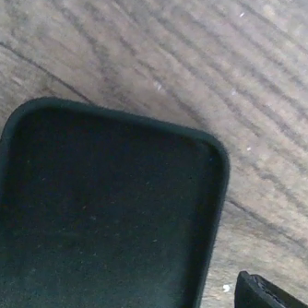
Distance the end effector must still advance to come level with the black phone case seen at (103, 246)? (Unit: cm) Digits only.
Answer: 3.1
